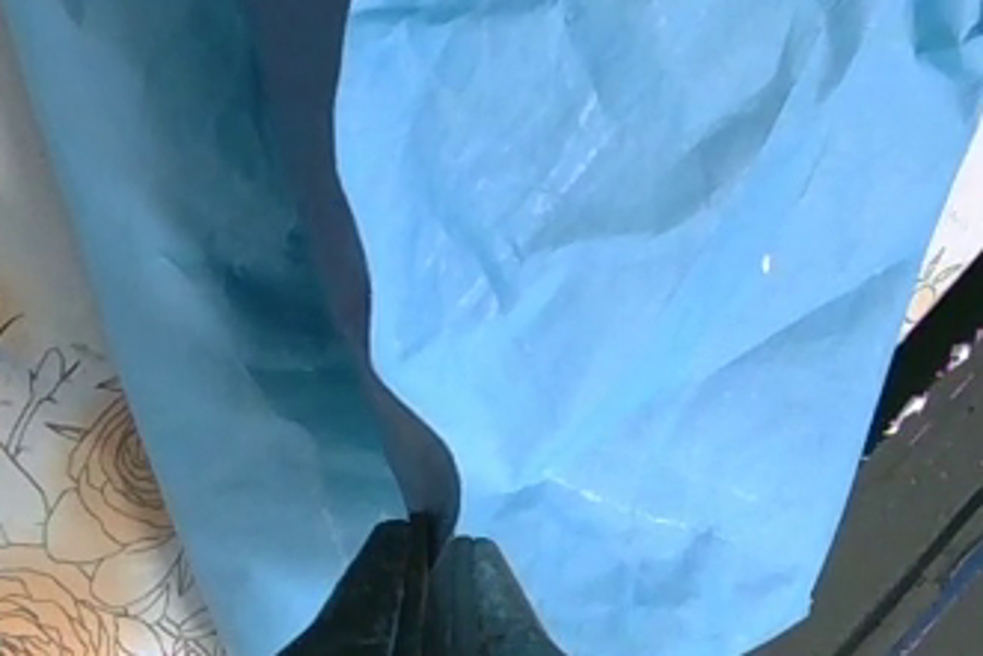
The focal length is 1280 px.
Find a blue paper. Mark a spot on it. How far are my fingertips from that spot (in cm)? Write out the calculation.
Where the fingertips would meet: pixel (441, 563), depth ≈ 14.9 cm
Blue paper: pixel (553, 227), depth ≈ 14.2 cm
Ahead = object depth - fingertip depth = 14.2 - 14.9 = -0.7 cm
Right of the fingertips ≈ 1.3 cm
Down from the fingertips ≈ -3.8 cm
Distance = sqrt(ahead^2 + right^2 + down^2) = sqrt((-0.7)^2 + 1.3^2 + (-3.8)^2) = 4.1 cm
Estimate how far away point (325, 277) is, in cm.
13.9
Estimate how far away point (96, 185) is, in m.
0.15
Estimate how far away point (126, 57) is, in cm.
14.6
